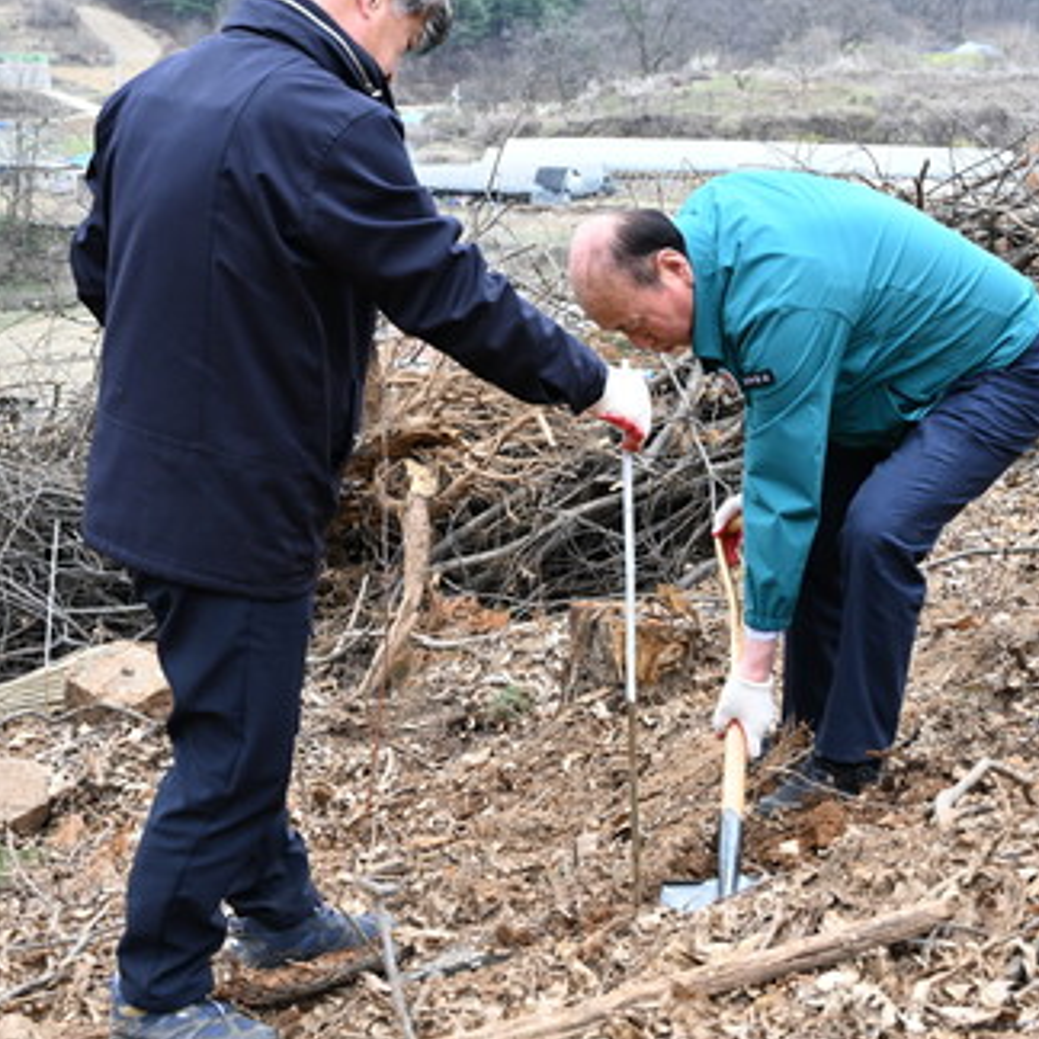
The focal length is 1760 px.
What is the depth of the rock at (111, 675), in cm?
502.7
